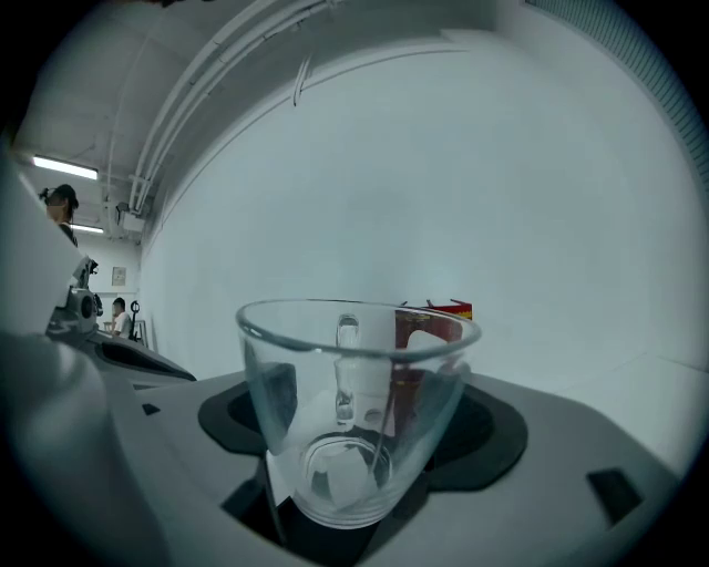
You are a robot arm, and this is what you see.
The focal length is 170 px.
Q1. i need the depth for the surface at x=474, y=243
A rough figure will do.
A1. 32 cm

Q2. In terms of depth, which comes first from the camera: the surface at x=286, y=239 or the surface at x=207, y=222?
A2. The surface at x=286, y=239

Q3. Compute the depth of the surface at x=510, y=270 in camera coordinates. A rough figure will do.
A3. 29 cm

Q4. What's the camera's distance to the surface at x=259, y=234? A rough figure will do.
A4. 55 cm

Q5. i need the depth for the surface at x=273, y=152
A rough figure will do.
A5. 57 cm

Q6. Please report the distance between the lens and the surface at x=252, y=215. A rough figure will do.
A6. 58 cm

Q7. Estimate the true distance between the surface at x=273, y=152 and the surface at x=474, y=243. A rough figure will do.
A7. 82 cm

Q8. Estimate, in the real 3D scene, the distance from the surface at x=252, y=215 to the surface at x=207, y=222. A rough figure will do.
A8. 46 cm

